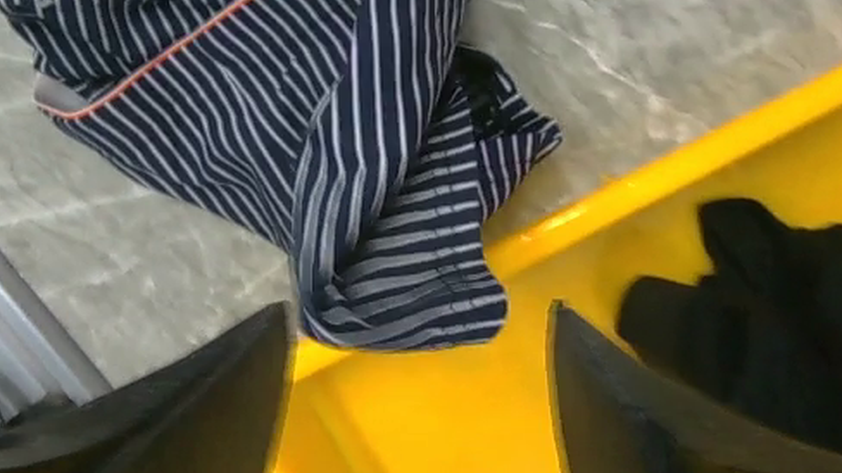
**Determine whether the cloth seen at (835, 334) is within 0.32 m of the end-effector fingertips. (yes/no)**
yes

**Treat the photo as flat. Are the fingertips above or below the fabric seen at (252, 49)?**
below

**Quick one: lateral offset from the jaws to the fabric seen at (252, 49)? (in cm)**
left 7.2 cm

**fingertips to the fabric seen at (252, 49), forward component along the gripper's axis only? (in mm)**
approximately 153 mm

